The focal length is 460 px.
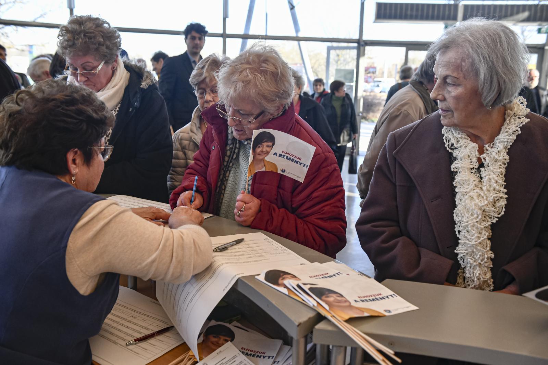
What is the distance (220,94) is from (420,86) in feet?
5.06

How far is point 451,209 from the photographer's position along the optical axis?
1628 mm

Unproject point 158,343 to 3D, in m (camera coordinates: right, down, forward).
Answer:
(-0.36, 0.51, 1.44)

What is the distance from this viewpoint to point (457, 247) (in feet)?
5.23

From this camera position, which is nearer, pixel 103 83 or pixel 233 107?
pixel 233 107

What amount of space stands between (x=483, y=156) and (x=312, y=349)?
2.97ft

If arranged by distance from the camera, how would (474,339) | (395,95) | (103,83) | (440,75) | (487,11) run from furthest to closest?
(487,11), (395,95), (103,83), (440,75), (474,339)

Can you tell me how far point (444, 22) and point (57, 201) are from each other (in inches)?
364

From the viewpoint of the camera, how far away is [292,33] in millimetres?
9203

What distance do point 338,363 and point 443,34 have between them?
4.09 feet

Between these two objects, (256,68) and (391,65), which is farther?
(391,65)

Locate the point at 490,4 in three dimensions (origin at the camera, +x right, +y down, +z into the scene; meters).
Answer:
(4.09, -3.37, 8.65)

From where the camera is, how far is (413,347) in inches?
37.9

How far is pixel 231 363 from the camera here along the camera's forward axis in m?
1.32

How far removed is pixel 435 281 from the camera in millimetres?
1541

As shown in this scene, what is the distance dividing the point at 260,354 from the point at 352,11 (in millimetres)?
8793

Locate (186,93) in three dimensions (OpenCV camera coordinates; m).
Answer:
(-0.92, -0.94, 4.83)

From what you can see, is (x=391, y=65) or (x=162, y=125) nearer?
(x=162, y=125)

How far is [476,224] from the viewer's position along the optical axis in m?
1.55

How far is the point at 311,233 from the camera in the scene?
5.82 ft

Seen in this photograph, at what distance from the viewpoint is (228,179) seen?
2102 millimetres

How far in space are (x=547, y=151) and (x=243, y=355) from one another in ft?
3.97

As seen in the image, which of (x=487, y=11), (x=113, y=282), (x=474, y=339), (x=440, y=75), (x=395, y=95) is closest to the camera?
(x=474, y=339)
